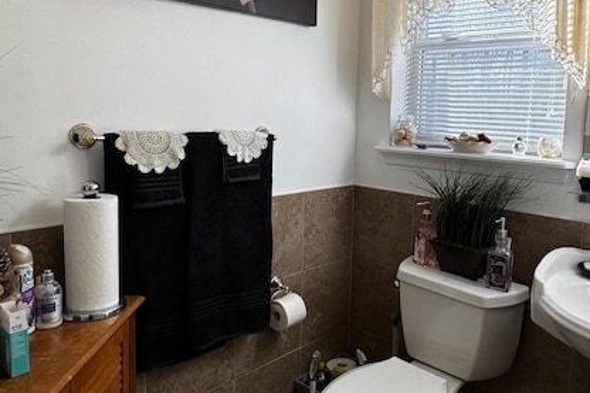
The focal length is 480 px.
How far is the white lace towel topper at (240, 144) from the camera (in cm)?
163.0
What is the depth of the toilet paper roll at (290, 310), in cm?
179.0
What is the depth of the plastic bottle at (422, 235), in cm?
180.1
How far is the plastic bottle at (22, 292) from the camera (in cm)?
111.6
